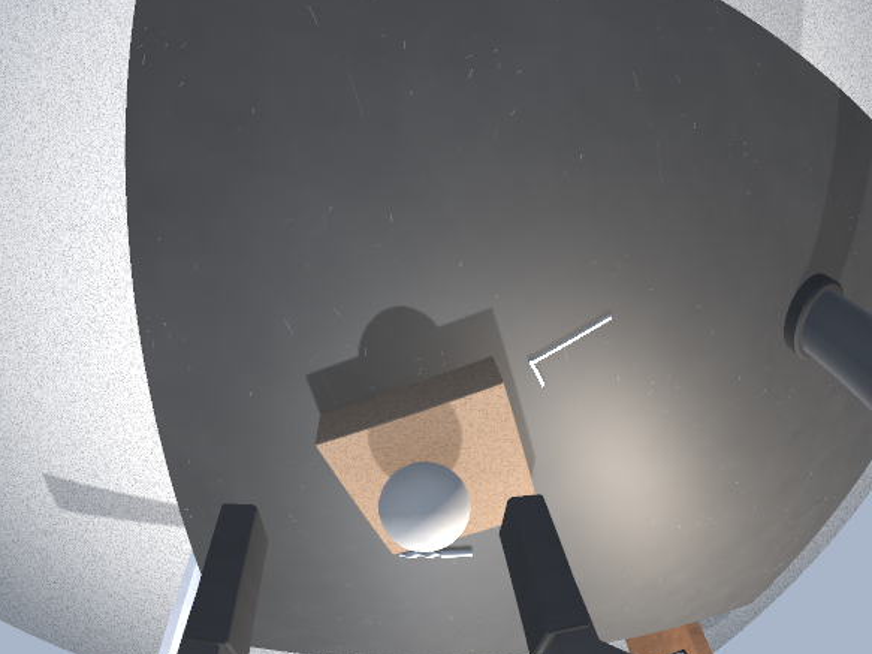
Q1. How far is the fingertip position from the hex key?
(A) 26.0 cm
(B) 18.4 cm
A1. A

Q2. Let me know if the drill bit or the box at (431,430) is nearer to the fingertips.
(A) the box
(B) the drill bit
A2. A

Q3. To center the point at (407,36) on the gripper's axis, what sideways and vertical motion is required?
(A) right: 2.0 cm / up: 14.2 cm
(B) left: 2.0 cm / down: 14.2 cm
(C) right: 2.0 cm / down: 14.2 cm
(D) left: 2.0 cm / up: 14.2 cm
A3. A

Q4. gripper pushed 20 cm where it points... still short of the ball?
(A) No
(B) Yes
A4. A

